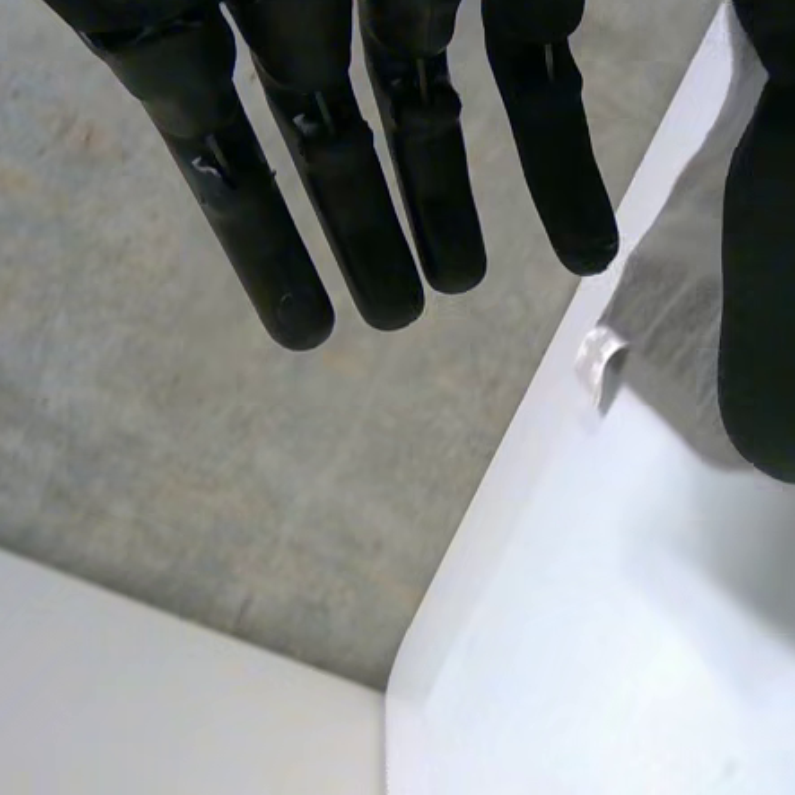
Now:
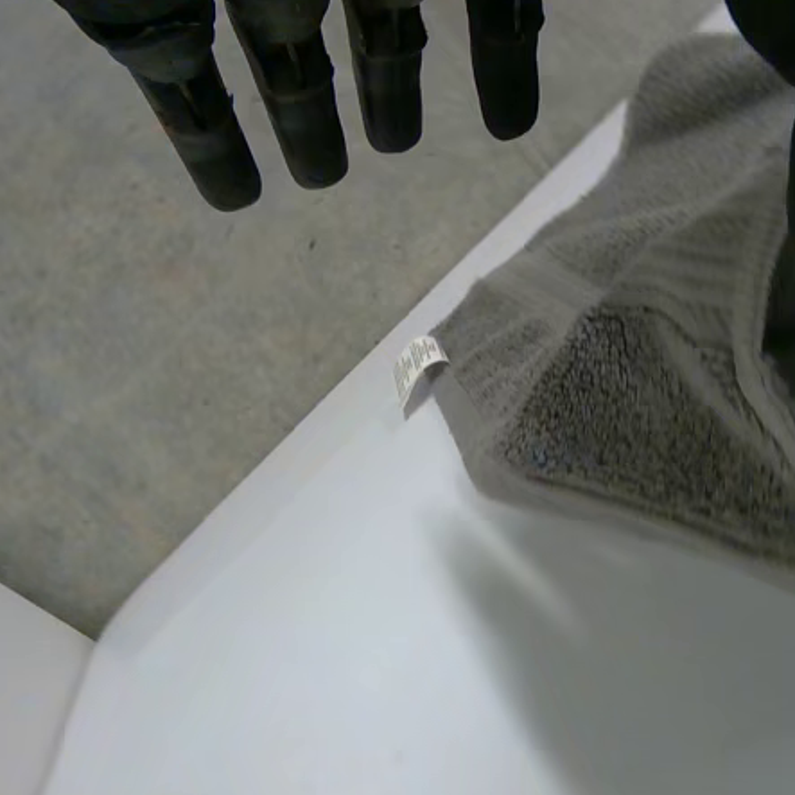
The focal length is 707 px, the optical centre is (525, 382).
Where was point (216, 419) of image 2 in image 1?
[422, 466]
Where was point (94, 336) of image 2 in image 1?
[299, 424]
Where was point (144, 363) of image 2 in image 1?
[346, 435]
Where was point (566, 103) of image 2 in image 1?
[653, 49]
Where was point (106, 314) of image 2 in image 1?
[303, 401]
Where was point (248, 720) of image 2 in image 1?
[552, 747]
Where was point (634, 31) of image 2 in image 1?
out of view
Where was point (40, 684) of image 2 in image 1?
[352, 741]
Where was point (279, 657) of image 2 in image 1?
[560, 680]
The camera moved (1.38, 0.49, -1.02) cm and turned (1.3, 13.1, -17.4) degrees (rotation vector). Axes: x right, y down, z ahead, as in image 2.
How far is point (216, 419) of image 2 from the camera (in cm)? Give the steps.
In image 1: (422, 466)
Lens distortion: small
Without the rotation = (422, 466) rotated by (-1.3, -13.1, 17.4) degrees = (225, 426)
Parallax in x = 225 - 216 = 9 px, too small to triangulate
Depth ~ 59.0 cm
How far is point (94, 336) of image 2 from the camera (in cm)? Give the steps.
In image 1: (299, 424)
Lens distortion: small
Without the rotation = (299, 424) rotated by (-1.3, -13.1, 17.4) degrees = (100, 342)
Parallax in x = 100 - 94 = 6 px, too small to triangulate
Depth ~ 54.6 cm
